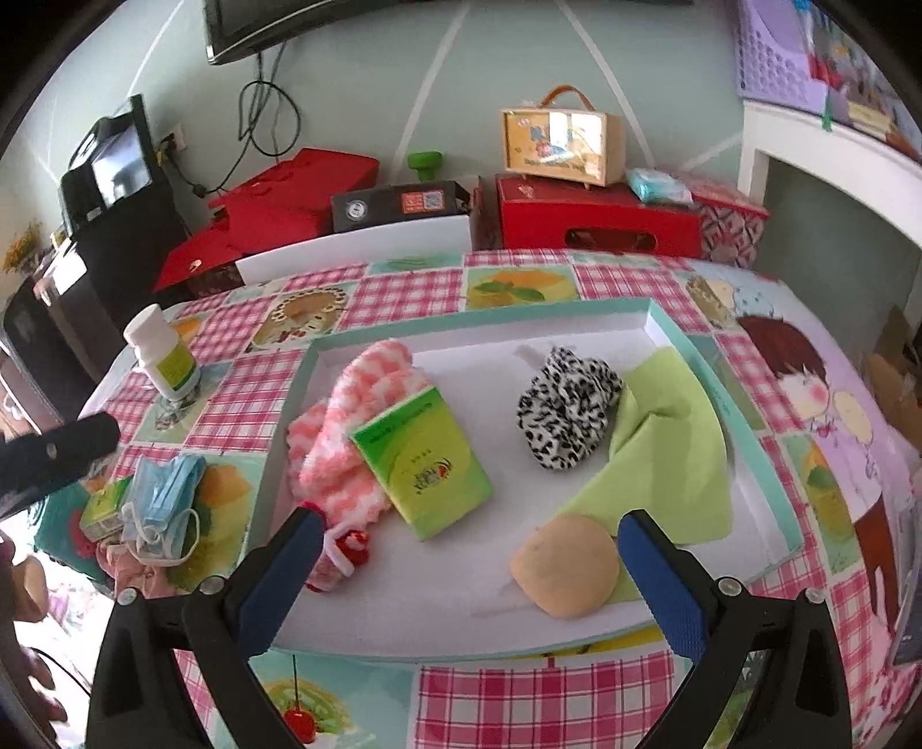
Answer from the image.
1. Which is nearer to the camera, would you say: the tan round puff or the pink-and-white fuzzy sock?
The tan round puff.
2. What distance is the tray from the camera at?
20.1cm.
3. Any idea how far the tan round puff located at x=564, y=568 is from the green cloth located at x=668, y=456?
9.4cm.
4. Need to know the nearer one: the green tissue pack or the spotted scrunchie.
The green tissue pack.
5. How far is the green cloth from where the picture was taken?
18.1cm.
